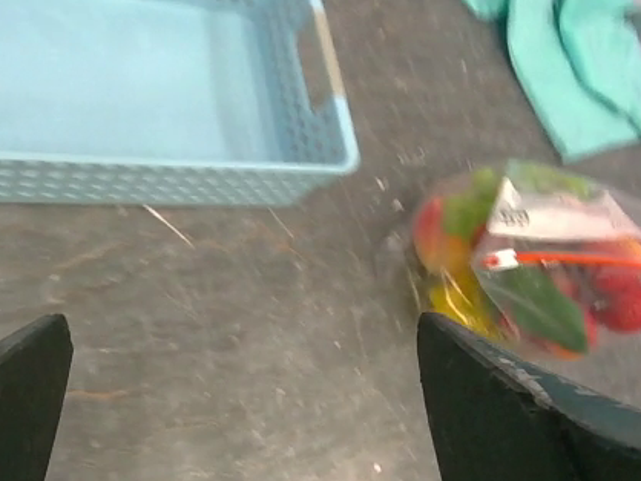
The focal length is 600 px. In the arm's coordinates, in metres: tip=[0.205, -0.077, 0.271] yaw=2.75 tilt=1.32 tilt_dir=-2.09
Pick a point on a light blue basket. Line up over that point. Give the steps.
Light blue basket: at (85, 48)
Where the gripper would land: (66, 436)
Offset right in the picture: about -0.020 m (measured parallel to the ground, though from here the point appears right of the landing spot)
Offset up in the picture: about 0.288 m
Picture right, in the arm's axes = (cos(yaw), sin(yaw)) = (cos(2.75), sin(2.75)) = (-0.924, 0.382)
Picture up, in the arm's axes = (-sin(yaw), cos(yaw)) = (-0.382, -0.924)
Move = offset right * picture right + offset up * picture up = -0.020 * (-0.924, 0.382) + 0.288 * (-0.382, -0.924) = (-0.092, -0.274) m
New position = tip + move = (0.205, -0.077) + (-0.092, -0.274) = (0.113, -0.351) m
Distance to move = sqrt((-0.092)^2 + (-0.274)^2) = 0.289 m
Lined up to begin with (within 0.02 m)? 0.289 >= 0.02, so no
